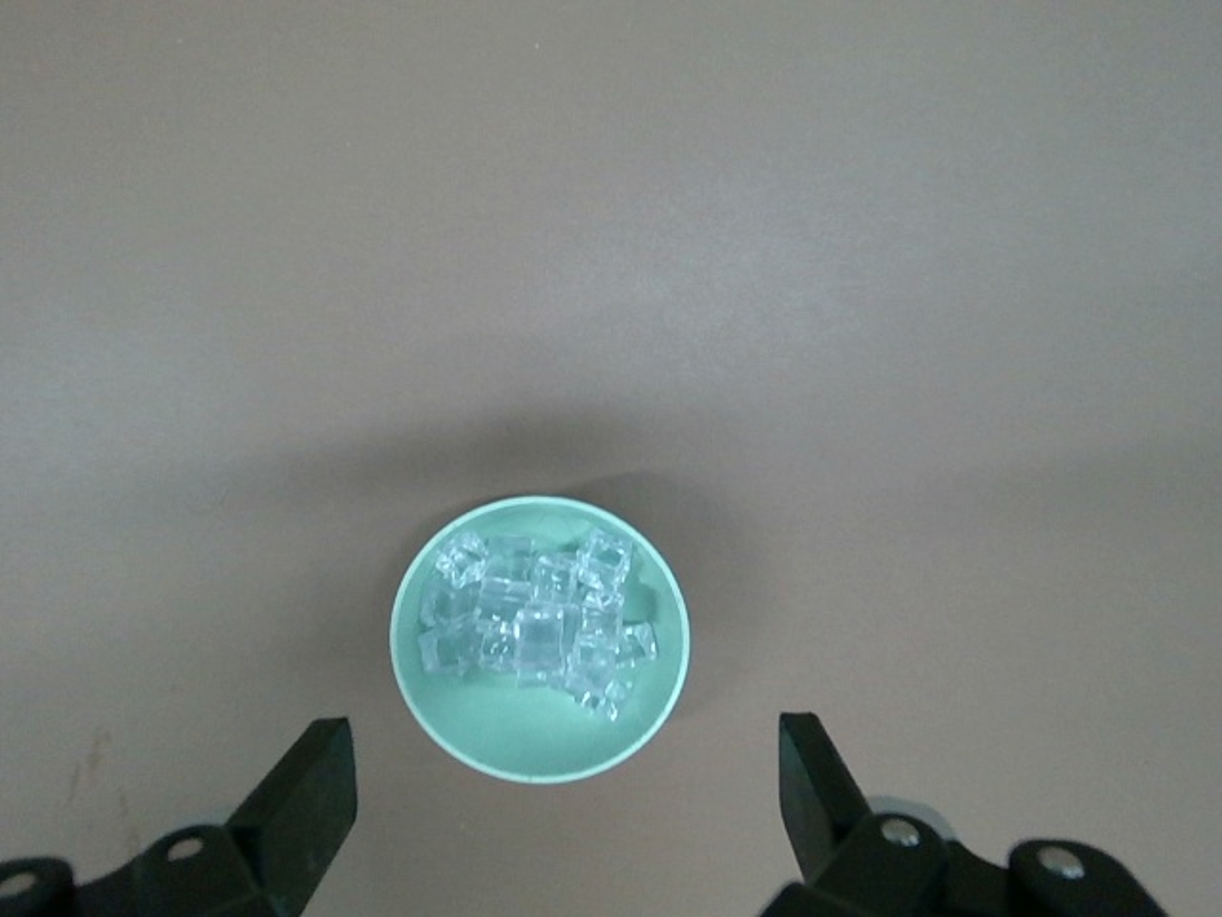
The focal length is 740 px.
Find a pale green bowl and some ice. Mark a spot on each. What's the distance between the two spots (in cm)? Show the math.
Pale green bowl: at (516, 734), depth ≈ 35.9 cm
Ice: at (464, 554), depth ≈ 34.7 cm
Offset in the image plane ≈ 9.2 cm
Depth offset = 35.9 − 34.7 = 1.2 cm
Straight-line distance = √(offset in the image plane² + depth offset²) = √(9.2² + 1.2²) = 9.3 cm
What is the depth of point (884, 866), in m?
0.098
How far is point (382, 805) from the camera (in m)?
0.399
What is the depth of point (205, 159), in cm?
35.3
